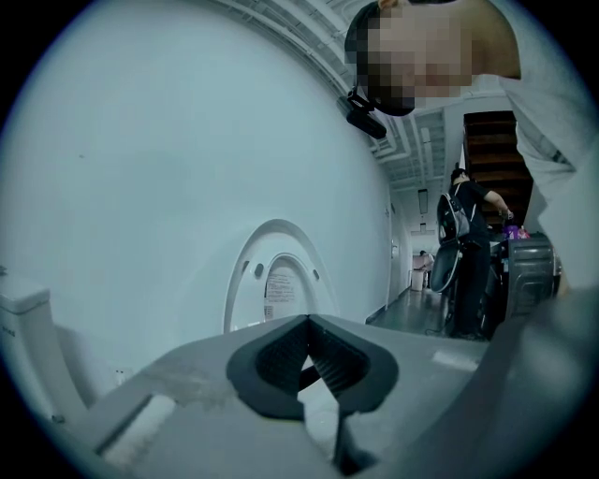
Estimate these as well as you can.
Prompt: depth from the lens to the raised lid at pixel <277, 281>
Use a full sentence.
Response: The raised lid at pixel <277, 281> lies at roughly 45.2 centimeters from the camera.

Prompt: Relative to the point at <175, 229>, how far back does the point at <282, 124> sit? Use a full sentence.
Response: Measured from the camera, the point at <282, 124> sits behind the point at <175, 229> by 28.0 centimeters.

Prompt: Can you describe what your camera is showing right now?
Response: A fisheye view past my black gripper fingers shows a raised oval lid against a white wall, a person leaning in at the upper right, and another person in dark clothes farther back.

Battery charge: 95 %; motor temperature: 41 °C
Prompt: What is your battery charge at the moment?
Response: My battery charge is 95 %.

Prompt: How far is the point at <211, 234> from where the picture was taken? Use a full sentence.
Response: Seen from the camera, the point at <211, 234> lies at a depth of 36.9 centimeters.

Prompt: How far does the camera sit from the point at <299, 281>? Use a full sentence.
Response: Looking through the camera, the point at <299, 281> is about 50.9 centimeters away.

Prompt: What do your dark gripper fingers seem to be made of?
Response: They look like they are made of black rubber or soft plastic.

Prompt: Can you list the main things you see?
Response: People, raised oval lid, white wall, stairs, gripper

